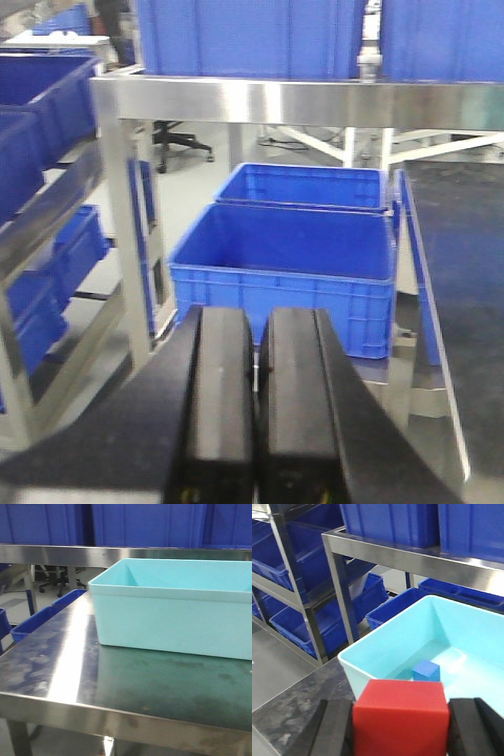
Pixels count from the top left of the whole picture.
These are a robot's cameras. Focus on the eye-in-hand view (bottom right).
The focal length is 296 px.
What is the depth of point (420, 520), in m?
0.782
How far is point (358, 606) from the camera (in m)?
1.675
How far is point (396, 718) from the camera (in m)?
0.104
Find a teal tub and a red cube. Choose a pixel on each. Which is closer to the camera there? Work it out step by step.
Teal tub: pixel (388, 651), depth ≈ 50.9 cm
Red cube: pixel (399, 729), depth ≈ 10.5 cm
Depths: 10.5 < 50.9
Answer: red cube
